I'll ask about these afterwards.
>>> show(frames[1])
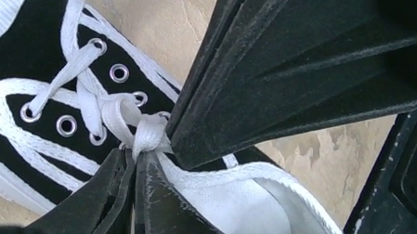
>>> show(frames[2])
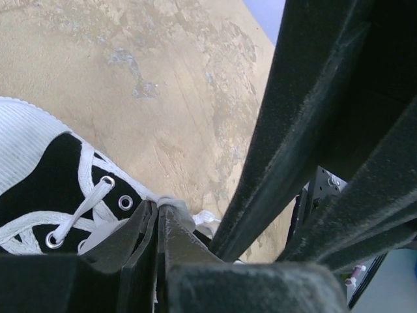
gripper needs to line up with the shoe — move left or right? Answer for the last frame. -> left
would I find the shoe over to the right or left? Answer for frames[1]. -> left
